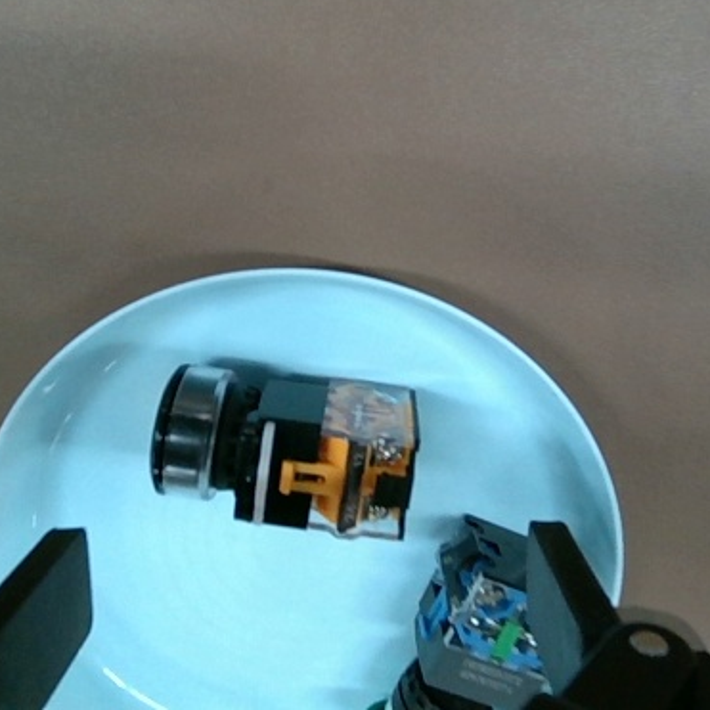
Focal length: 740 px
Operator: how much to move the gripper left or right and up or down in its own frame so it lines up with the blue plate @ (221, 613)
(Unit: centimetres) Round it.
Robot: left 3 centimetres, then down 5 centimetres
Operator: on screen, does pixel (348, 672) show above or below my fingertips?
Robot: below
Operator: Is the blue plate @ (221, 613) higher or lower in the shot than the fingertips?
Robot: lower
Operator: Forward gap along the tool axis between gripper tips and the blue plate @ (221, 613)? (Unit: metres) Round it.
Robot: approximately 0.06 metres
